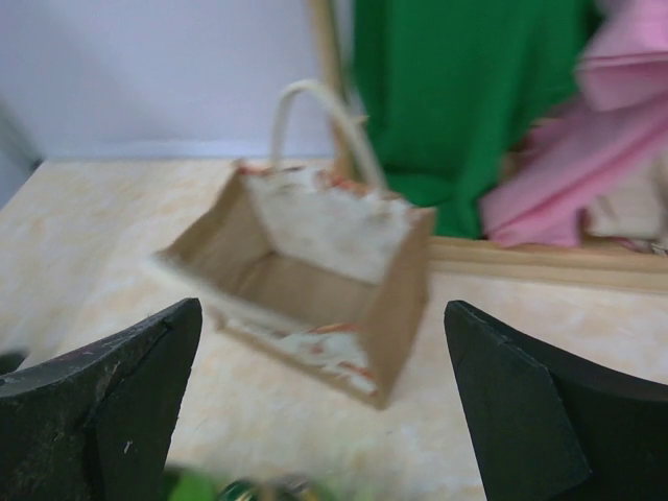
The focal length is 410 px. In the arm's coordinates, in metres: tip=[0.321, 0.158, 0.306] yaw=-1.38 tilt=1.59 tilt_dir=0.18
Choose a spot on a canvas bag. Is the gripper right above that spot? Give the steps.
Canvas bag: pixel (313, 277)
Spot straight below the gripper: (381, 483)
Gap right in the picture: about -0.063 m
Gap up in the picture: about 0.225 m
Picture right, in the arm's axes = (cos(yaw), sin(yaw)) = (cos(-1.38), sin(-1.38)) = (0.190, -0.982)
Picture up, in the arm's axes = (-sin(yaw), cos(yaw)) = (0.982, 0.190)
Move = gap right * picture right + gap up * picture up = -0.063 * (0.190, -0.982) + 0.225 * (0.982, 0.190) = (0.209, 0.105) m
Goal = tip + move = (0.321, 0.158) + (0.209, 0.105) = (0.530, 0.263) m
Length of the move = sqrt(0.209^2 + 0.105^2) = 0.234 m
Lined up (within 0.02 m)? 0.234 >= 0.02, so no
